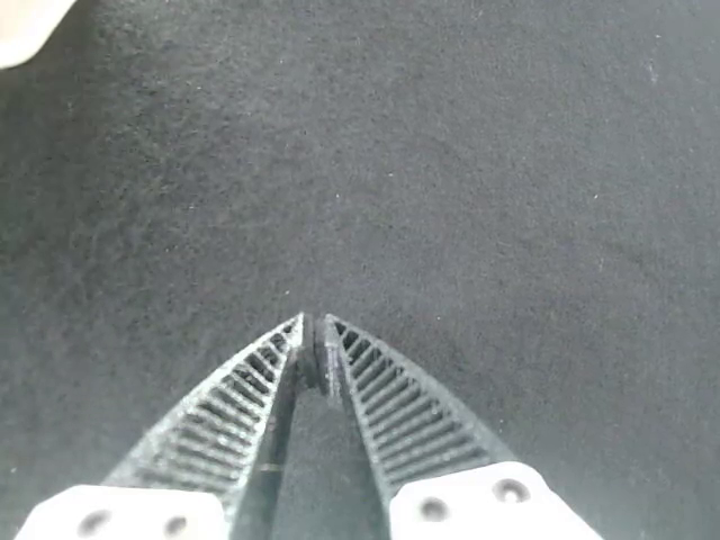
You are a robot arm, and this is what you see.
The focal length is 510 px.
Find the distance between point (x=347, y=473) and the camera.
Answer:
about 16.4 cm
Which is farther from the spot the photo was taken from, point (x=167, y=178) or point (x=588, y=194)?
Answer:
point (x=588, y=194)
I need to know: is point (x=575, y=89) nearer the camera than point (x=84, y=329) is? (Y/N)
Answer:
N
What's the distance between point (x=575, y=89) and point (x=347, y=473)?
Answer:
about 19.6 cm
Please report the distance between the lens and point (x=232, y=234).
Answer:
about 17.7 cm
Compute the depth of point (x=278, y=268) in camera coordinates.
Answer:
about 17.8 cm
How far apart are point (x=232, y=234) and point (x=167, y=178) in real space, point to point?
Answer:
about 2.9 cm
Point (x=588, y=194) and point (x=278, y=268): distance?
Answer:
about 14.0 cm
